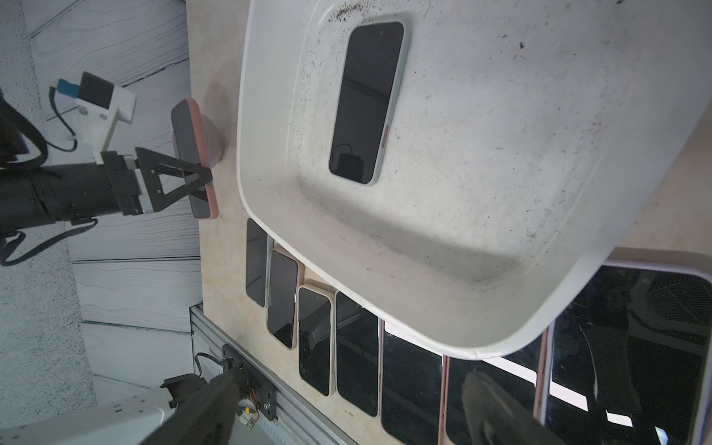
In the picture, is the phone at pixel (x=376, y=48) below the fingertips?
no
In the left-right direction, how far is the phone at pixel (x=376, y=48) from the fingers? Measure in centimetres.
2.4 centimetres right
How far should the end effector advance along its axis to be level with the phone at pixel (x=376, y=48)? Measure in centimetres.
24.6 centimetres
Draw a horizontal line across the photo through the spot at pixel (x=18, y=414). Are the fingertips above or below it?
above
